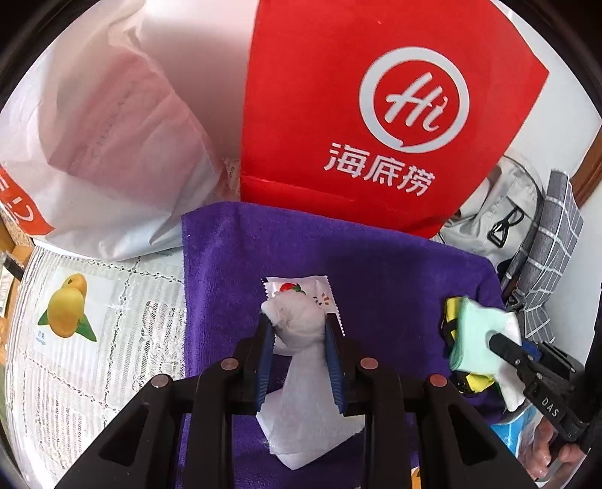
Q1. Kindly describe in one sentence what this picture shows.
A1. A black gripper holds a bunched white tissue over a purple towel on a print-patterned tablecloth, with a red bag and a white plastic bag behind it and a second gripper at the right.

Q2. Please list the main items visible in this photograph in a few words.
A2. Red bag, white plastic bag, purple towel, white tissue, small packet, patterned tablecloth, grippers.

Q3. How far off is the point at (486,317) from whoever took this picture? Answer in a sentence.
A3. I'd estimate 0.166 m.

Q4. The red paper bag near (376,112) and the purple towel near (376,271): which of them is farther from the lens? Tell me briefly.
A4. the purple towel

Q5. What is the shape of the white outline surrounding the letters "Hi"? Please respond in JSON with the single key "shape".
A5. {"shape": "circle"}

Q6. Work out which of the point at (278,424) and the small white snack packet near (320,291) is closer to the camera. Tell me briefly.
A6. Should be the point at (278,424).

